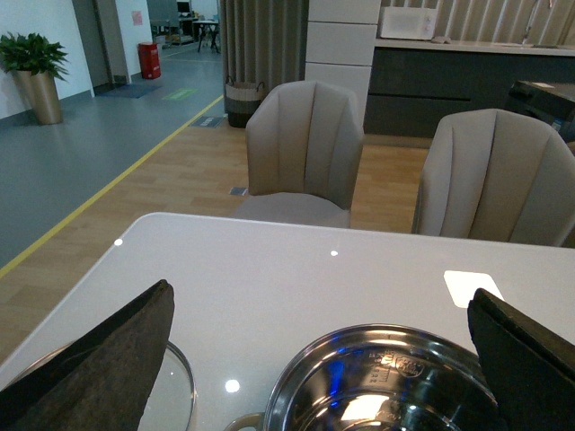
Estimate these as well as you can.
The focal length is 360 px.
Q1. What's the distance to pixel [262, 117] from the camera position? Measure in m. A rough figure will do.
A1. 1.40 meters

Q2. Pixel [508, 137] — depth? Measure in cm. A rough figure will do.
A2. 110 centimeters

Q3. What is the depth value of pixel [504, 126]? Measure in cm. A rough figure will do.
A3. 111 centimeters

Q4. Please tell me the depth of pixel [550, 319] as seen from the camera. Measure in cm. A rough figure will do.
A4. 58 centimeters

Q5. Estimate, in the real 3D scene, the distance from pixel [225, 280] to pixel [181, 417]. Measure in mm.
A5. 261 millimeters

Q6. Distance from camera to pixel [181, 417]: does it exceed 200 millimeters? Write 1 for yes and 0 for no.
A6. 1

